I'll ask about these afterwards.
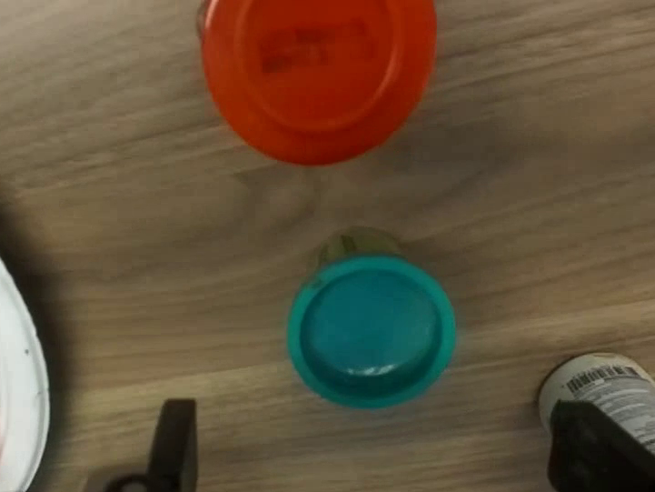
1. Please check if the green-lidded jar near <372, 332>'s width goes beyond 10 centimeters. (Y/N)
N
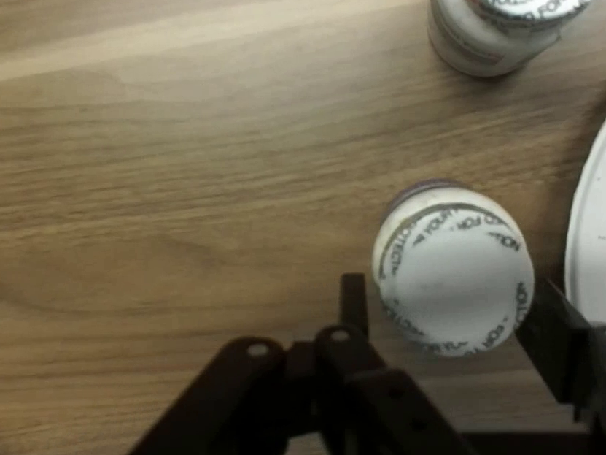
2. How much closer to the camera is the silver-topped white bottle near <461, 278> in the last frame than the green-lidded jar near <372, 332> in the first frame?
6.6 centimeters
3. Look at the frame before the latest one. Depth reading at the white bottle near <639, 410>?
21.7 centimeters
